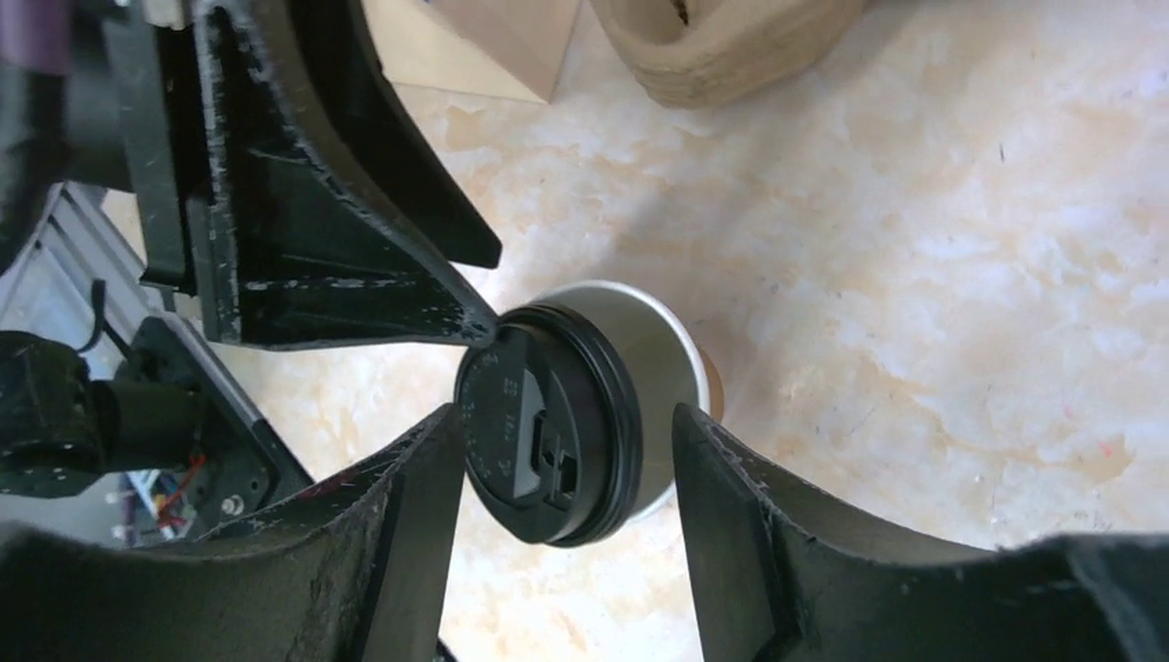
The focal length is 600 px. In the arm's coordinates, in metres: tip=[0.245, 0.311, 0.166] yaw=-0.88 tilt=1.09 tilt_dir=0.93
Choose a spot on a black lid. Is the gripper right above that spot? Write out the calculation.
Black lid: at (546, 400)
Spot straight below the gripper: (630, 421)
Error right in the image ≈ -0.028 m
Error up in the image ≈ 0.007 m
Image right, in the arm's axes = (cos(yaw), sin(yaw)) = (cos(-0.88), sin(-0.88)) = (0.637, -0.771)
Image up, in the arm's axes = (-sin(yaw), cos(yaw)) = (0.771, 0.637)
Move = error right · image right + error up · image up = -0.028 · (0.637, -0.771) + 0.007 · (0.771, 0.637) = (-0.012, 0.026) m
Goal = tip + move = (0.245, 0.311) + (-0.012, 0.026) = (0.233, 0.337) m
Length of the move = √((-0.012)² + 0.026²) = 0.029 m
Lined up (within 0.02 m)? 0.029 ≥ 0.02, so no
